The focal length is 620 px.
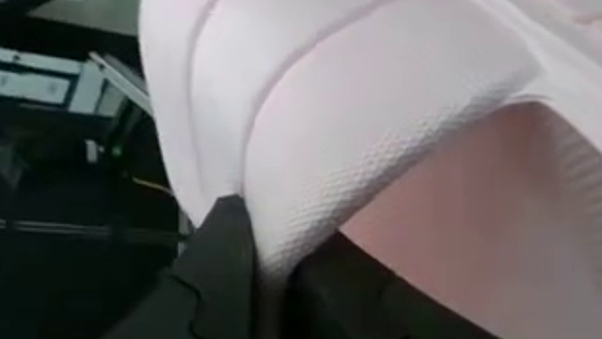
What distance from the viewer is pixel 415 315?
68mm

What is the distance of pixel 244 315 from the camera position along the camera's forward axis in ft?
0.216

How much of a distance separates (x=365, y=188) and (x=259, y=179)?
0.019 meters

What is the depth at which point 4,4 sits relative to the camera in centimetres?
60.5

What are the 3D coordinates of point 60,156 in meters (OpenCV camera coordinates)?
(-0.341, -0.017, 0.839)

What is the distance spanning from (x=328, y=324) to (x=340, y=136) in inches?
1.17

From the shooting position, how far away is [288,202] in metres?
0.088

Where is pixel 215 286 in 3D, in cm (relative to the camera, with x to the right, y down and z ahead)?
(-1.0, 1.3, 7.1)

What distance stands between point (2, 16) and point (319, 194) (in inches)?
25.28

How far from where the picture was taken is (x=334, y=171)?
86 millimetres

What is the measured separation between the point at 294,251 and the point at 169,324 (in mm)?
25

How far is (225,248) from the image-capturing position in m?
0.083

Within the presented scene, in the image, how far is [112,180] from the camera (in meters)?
0.891

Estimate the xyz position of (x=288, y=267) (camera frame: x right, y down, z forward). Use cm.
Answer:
(-0.2, 1.3, 8.3)

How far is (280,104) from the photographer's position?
9.9 centimetres

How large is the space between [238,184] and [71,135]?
0.822 m

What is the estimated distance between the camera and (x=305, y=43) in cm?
10.4
